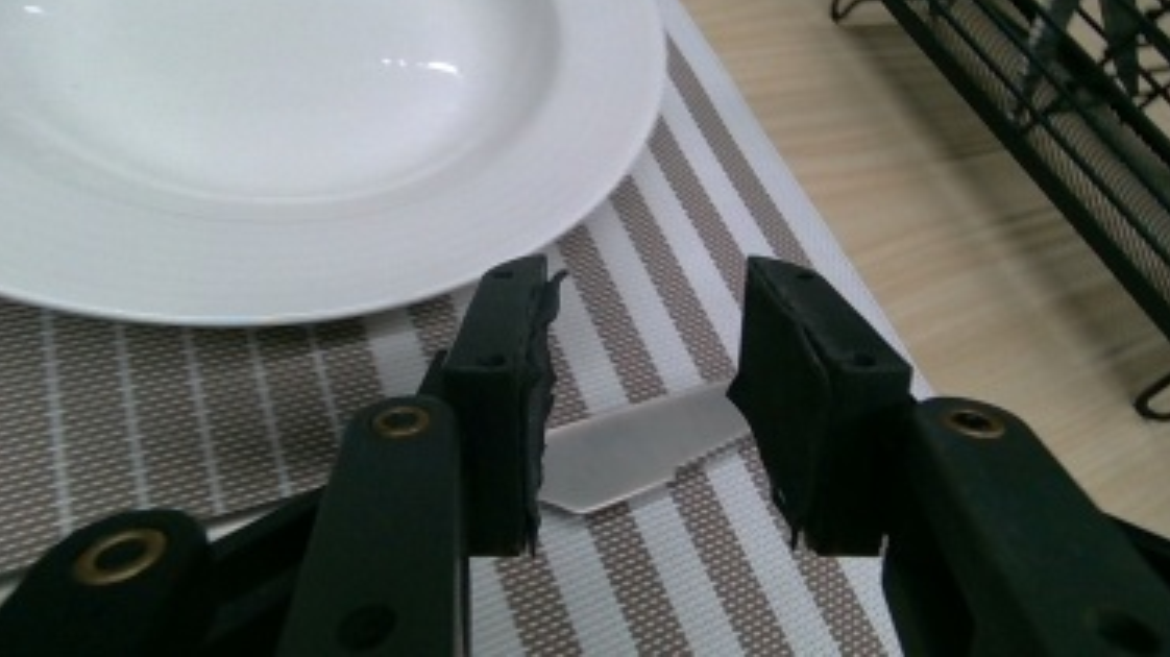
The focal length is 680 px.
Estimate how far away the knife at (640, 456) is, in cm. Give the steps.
Real size ≈ 2.0 cm
Edges: (623, 411), (653, 487)
Size in pixels = √((653 − 623)² + (487 − 411)²) = 82 px
Distance from the camera = focal length × real size ÷ size in pixels = 680 × 2.0 ÷ 82 = 16.6 cm
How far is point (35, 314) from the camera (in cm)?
14.6
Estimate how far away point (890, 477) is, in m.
0.08
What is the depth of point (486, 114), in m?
0.19
